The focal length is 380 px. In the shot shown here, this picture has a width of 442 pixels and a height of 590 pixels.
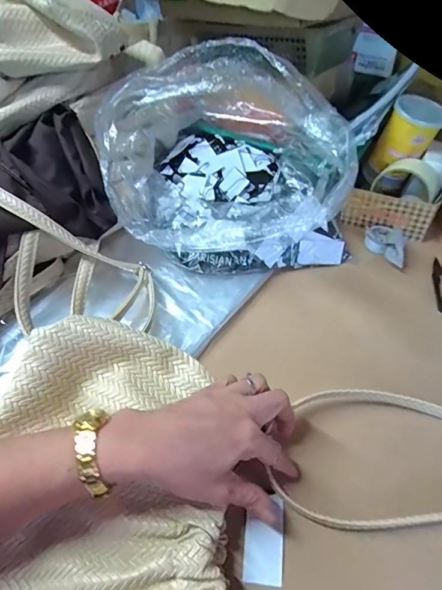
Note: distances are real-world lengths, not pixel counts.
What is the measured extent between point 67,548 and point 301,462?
0.209 metres

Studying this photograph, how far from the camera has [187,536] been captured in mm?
286

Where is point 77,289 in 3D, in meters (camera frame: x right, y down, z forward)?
(-0.177, -0.007, 0.464)

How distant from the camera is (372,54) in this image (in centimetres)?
63.6

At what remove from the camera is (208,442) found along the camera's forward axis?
0.272 meters

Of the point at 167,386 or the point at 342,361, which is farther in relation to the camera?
the point at 342,361

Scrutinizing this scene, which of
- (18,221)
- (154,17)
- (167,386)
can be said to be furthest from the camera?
(154,17)

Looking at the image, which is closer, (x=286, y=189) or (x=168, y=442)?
(x=168, y=442)

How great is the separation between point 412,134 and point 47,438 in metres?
0.561

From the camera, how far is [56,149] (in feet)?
1.514

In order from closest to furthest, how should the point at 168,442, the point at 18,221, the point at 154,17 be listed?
the point at 168,442, the point at 18,221, the point at 154,17

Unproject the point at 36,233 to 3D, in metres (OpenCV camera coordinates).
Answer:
(-0.217, -0.073, 0.446)

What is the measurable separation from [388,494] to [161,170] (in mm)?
499

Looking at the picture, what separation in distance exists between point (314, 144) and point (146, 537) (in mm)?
425

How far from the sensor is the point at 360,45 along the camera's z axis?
63.4 cm

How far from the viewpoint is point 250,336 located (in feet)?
1.503

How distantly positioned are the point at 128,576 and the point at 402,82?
649 mm

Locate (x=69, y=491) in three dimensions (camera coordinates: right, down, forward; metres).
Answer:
(-0.104, 0.135, 0.260)

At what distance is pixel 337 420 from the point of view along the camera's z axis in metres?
0.372

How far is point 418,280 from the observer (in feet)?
1.614

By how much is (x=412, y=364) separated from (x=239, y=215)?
27.6 centimetres

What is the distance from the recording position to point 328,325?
0.471 meters

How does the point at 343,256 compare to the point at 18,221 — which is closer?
the point at 18,221
